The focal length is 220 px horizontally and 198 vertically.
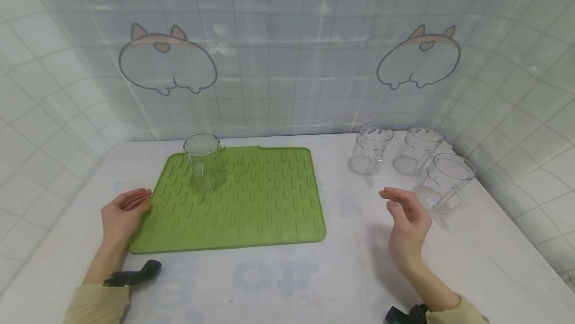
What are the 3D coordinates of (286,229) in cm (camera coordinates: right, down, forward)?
(-0.3, 15.7, 47.8)

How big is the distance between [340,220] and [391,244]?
14.7 centimetres

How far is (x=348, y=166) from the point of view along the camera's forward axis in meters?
0.603

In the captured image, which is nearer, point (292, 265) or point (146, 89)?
point (292, 265)

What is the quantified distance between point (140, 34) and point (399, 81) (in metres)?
0.632

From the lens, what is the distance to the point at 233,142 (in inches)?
27.21

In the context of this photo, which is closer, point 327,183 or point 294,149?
point 327,183

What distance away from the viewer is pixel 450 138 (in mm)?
681

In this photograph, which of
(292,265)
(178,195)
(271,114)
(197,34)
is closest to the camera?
(292,265)

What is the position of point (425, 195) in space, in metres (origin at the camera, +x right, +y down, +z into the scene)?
(0.318, 0.084, 0.508)

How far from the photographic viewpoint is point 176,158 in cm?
63.8

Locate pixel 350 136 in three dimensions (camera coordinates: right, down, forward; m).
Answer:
(0.200, -0.090, 0.709)

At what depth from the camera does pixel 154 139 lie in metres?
0.705

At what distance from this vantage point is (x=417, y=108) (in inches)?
26.38

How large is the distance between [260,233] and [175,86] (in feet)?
1.461

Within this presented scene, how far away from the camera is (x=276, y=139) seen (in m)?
0.705

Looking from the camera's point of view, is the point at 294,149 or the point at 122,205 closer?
the point at 122,205

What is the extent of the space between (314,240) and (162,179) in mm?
413

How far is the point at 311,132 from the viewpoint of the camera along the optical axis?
72.2 centimetres

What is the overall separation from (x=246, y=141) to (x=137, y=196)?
31.8 centimetres

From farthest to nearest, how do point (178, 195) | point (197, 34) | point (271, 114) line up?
point (271, 114), point (178, 195), point (197, 34)

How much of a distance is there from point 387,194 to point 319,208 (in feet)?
0.545

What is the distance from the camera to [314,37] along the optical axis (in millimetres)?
498
